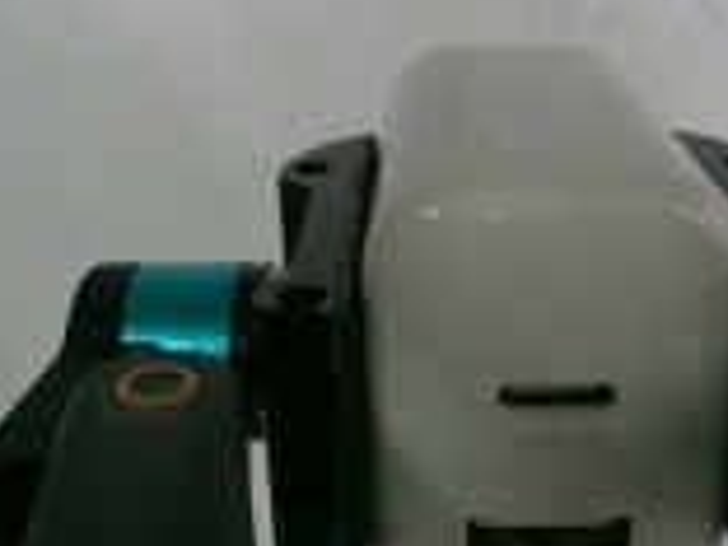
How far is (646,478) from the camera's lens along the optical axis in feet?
0.286

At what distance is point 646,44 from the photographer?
23.0 cm

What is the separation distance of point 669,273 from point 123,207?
163mm

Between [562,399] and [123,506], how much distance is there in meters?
0.038

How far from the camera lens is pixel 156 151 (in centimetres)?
22.5

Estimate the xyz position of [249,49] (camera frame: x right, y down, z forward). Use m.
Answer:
(-0.025, -0.050, 0.226)

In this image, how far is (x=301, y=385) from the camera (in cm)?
8.2

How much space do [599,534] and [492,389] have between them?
1.7cm

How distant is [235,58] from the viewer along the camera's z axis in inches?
8.90

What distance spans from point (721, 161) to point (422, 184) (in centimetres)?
4.5

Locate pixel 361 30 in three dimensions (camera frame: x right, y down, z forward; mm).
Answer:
(0, -55, 227)

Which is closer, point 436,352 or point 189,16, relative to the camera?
point 436,352

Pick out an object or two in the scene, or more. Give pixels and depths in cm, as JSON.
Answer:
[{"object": "white USB charger", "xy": [548, 413], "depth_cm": 8.5}]

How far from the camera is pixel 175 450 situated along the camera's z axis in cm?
6.9

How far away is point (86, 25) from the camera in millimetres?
225

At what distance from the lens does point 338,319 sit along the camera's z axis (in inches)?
3.18

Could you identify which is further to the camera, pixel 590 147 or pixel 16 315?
pixel 16 315
